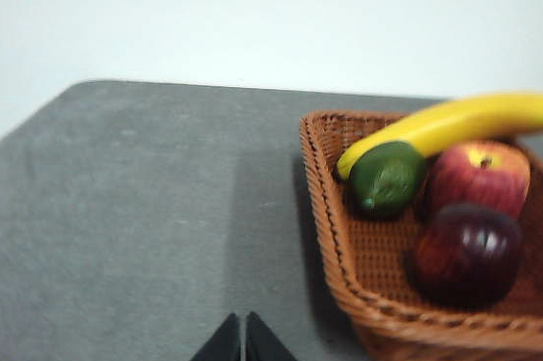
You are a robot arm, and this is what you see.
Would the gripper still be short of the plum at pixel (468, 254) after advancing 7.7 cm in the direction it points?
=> Yes.
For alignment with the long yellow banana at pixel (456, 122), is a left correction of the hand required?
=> No.
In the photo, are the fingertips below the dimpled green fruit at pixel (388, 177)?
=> Yes.
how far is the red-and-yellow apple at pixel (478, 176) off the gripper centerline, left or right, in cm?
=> 16.4 cm to the right.
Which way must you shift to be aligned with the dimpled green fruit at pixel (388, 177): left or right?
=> Right.
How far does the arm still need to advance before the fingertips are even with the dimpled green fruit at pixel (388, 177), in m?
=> 0.227 m.
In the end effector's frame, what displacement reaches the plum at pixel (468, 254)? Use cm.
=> 12.9 cm to the right, 3.8 cm down, 13.0 cm forward.
